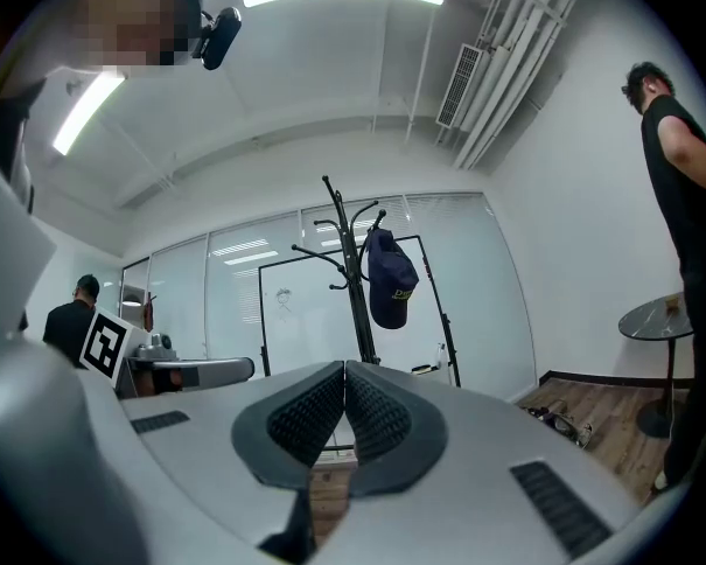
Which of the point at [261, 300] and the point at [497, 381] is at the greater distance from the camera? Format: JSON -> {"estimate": "point at [497, 381]"}
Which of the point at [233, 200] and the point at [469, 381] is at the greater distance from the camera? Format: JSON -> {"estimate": "point at [233, 200]"}
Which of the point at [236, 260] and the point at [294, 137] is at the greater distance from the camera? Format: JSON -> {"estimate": "point at [294, 137]"}
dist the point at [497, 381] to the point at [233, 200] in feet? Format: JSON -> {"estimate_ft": 11.4}
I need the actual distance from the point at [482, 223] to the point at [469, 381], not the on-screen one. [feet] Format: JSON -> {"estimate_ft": 5.4}
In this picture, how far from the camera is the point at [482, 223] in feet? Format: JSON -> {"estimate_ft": 5.6}
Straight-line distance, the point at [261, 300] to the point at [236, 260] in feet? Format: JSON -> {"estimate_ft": 2.5}
